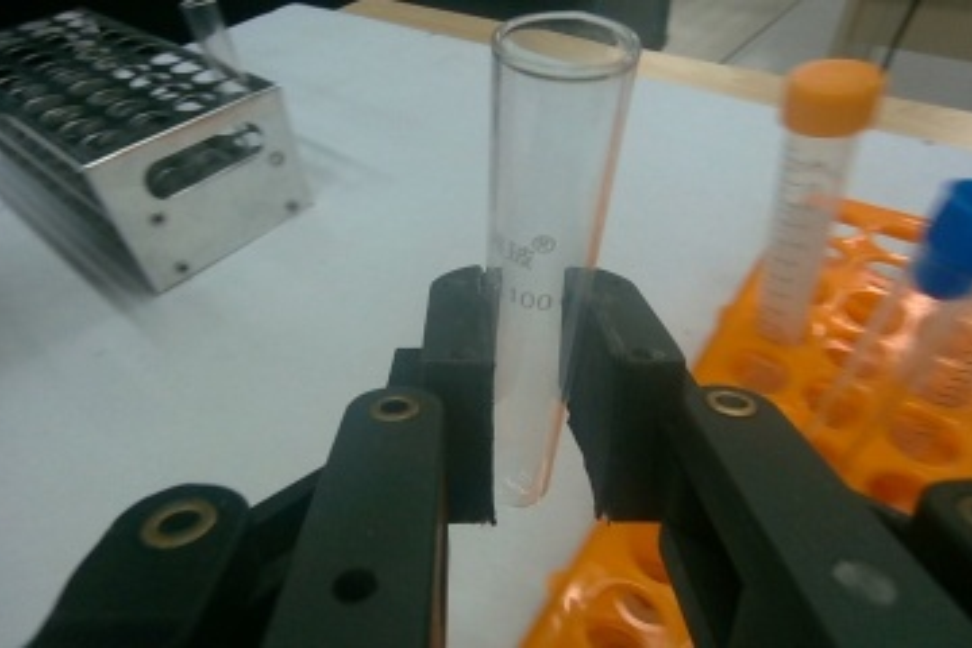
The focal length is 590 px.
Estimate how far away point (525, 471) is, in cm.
10.7
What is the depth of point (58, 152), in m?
0.266
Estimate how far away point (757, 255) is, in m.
0.292
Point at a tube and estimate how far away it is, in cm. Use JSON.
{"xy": [832, 93], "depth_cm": 13.3}
